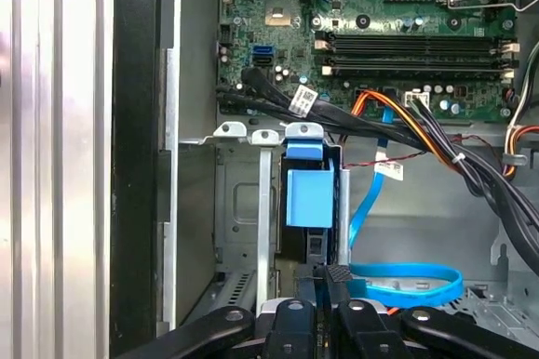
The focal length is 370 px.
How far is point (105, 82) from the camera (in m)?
0.337
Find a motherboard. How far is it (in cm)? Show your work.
Location: (336, 1)
Endpoints: (221, 15), (515, 17)
Apparent size = √((515 − 221)² + (17 − 15)²) = 294 px
True size ≈ 24.2 cm
Distance = focal length × true size / apparent size = 370 × 24.2 / 294 = 30.5 cm
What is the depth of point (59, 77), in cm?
33.8
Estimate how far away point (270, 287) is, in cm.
17.5
